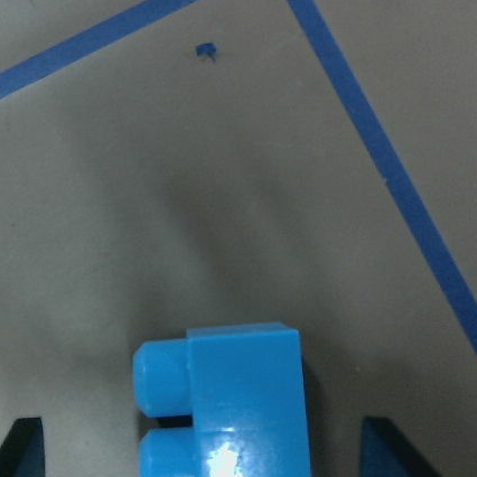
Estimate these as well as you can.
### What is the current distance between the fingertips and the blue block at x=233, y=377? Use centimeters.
About 1.8 centimeters.

